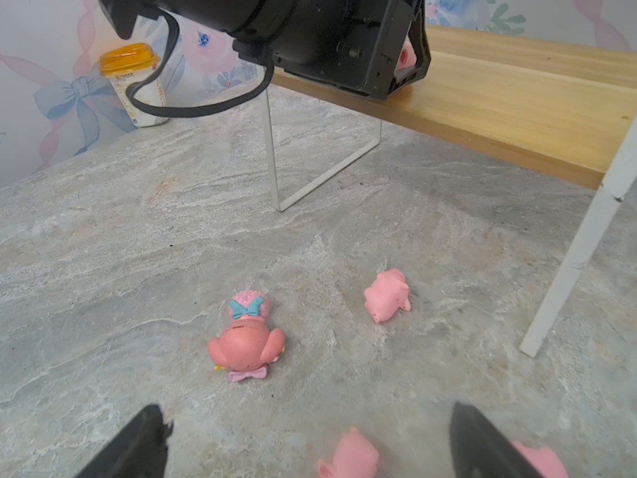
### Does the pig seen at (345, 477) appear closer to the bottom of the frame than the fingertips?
Yes.

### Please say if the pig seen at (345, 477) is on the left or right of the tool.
Right.

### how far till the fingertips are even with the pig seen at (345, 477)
Approx. 2.7 in.

